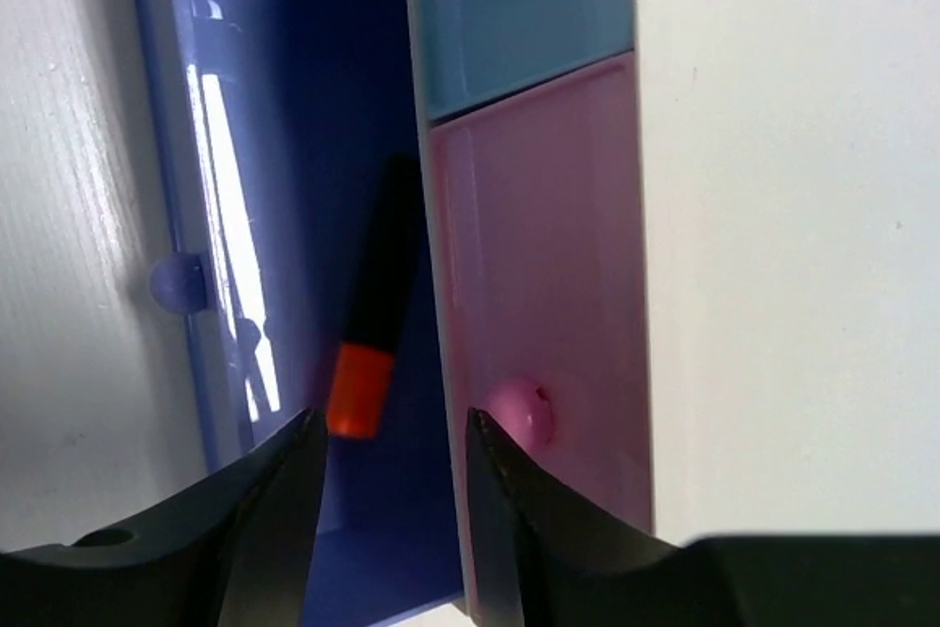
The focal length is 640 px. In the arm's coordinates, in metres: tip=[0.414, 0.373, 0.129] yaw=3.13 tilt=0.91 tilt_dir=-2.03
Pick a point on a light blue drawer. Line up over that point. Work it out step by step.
Light blue drawer: pixel (508, 20)
Where the gripper would land: (265, 372)
Offset right in the picture ~ 0.019 m
Offset up in the picture ~ 0.089 m
Picture right, in the arm's axes = (cos(yaw), sin(yaw)) = (cos(3.13), sin(3.13)) = (-1.000, 0.012)
Picture up, in the arm's axes = (-sin(yaw), cos(yaw)) = (-0.012, -1.000)
Move = offset right * picture right + offset up * picture up = 0.019 * (-1.000, 0.012) + 0.089 * (-0.012, -1.000) = (-0.020, -0.089) m
New position = tip + move = (0.414, 0.373) + (-0.020, -0.089) = (0.394, 0.284) m
Distance to move = sqrt((-0.020)**2 + (-0.089)**2) = 0.091 m
Lined up before moving (within 0.02 m)? 0.091 >= 0.02, so no
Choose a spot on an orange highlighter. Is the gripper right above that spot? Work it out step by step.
Orange highlighter: pixel (379, 307)
Where the gripper would land: (265, 372)
Offset right in the picture ~ 0.039 m
Offset up in the picture ~ 0.025 m
Picture right, in the arm's axes = (cos(yaw), sin(yaw)) = (cos(3.13), sin(3.13)) = (-1.000, 0.012)
Picture up, in the arm's axes = (-sin(yaw), cos(yaw)) = (-0.012, -1.000)
Move = offset right * picture right + offset up * picture up = 0.039 * (-1.000, 0.012) + 0.025 * (-0.012, -1.000) = (-0.039, -0.025) m
New position = tip + move = (0.414, 0.373) + (-0.039, -0.025) = (0.375, 0.348) m
Distance to move = sqrt((-0.039)**2 + (-0.025)**2) = 0.046 m
Lined up (within 0.02 m)? 0.046 >= 0.02, so no
